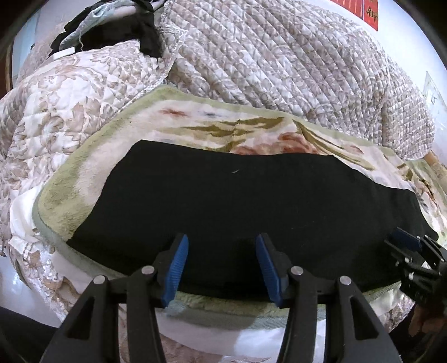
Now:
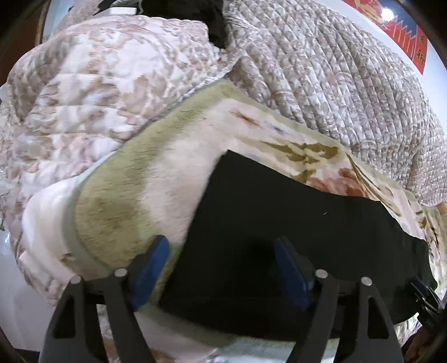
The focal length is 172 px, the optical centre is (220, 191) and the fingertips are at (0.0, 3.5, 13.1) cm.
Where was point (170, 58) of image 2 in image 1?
[100, 82]
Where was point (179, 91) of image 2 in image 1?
[115, 106]
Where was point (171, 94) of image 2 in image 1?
[106, 110]
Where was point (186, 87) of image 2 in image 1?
[121, 101]
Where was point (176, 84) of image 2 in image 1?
[110, 101]
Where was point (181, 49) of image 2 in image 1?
[110, 71]
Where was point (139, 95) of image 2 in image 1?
[77, 118]
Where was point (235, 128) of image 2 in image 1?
[158, 122]
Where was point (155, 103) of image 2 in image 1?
[92, 121]
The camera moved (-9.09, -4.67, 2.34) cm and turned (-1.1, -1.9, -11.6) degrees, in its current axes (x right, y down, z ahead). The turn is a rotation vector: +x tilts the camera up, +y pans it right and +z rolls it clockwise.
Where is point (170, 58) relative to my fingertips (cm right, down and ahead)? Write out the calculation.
In image 1: (100, 82)
Lens distortion: too large to triangulate
Depth ≈ 17.5 cm
Right of the camera ≈ -6.9 cm
Down from the camera ≈ -18.2 cm
Offset = (right, down, depth) - fingertips = (-6.9, -18.2, 17.5) - (0.0, 3.5, 13.1) = (-6.9, -21.7, 4.4) cm
Would closing now pinch that exact spot? no
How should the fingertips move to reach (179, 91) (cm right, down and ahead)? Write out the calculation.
In image 1: (115, 106)
Lens distortion: too large to triangulate
Depth ≈ 22.7 cm
Right of the camera ≈ -6.4 cm
Down from the camera ≈ -15.4 cm
Offset = (right, down, depth) - fingertips = (-6.4, -15.4, 22.7) - (0.0, 3.5, 13.1) = (-6.4, -18.9, 9.6) cm
Would closing now pinch that exact spot? no
